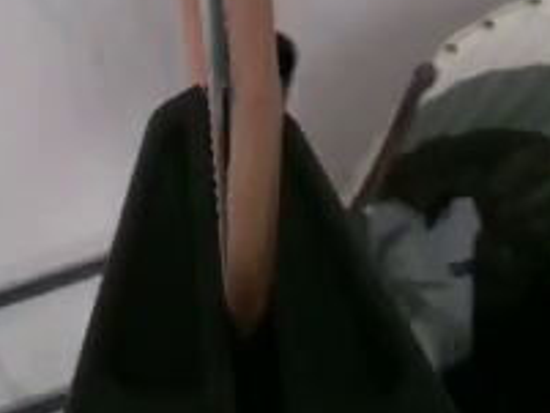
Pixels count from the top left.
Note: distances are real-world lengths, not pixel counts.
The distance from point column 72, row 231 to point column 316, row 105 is 35 centimeters.
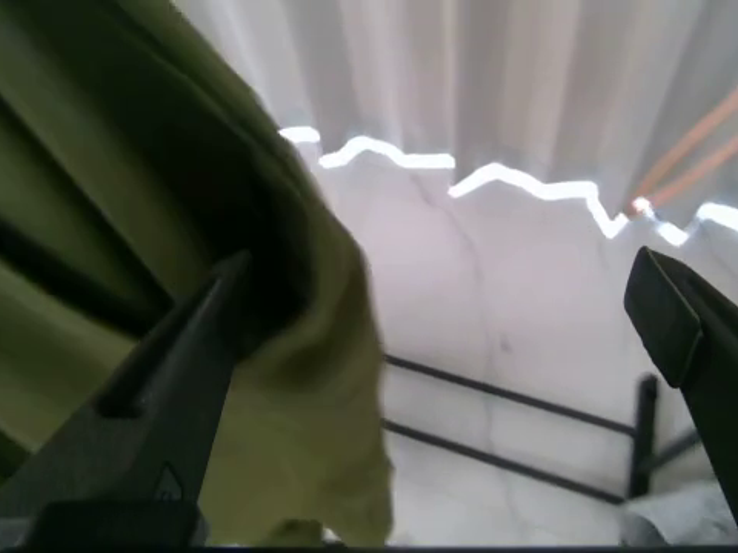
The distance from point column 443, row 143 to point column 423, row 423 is 74 centimeters.
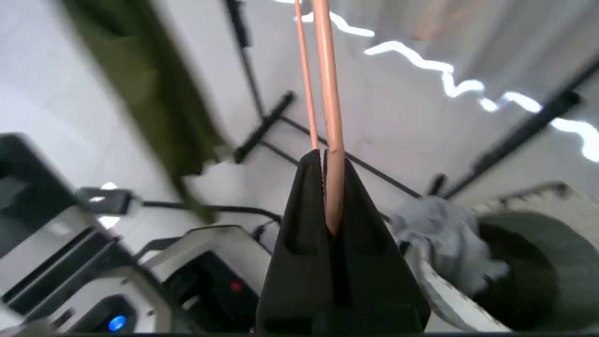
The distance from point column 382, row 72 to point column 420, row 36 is 21 centimeters.
